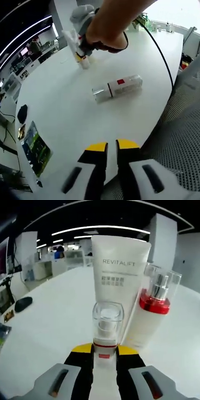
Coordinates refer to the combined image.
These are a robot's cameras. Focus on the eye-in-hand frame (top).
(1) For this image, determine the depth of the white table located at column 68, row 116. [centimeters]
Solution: Close to 22.0 cm.
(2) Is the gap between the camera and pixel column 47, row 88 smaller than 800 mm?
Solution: yes
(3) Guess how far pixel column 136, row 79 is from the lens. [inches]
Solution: Roughly 7.9 in.
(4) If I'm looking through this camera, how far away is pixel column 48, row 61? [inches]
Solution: About 28.4 in from the camera.
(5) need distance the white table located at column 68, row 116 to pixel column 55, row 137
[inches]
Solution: The distance is about 2.7 in.
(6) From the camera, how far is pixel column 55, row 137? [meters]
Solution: It's about 0.190 m away.
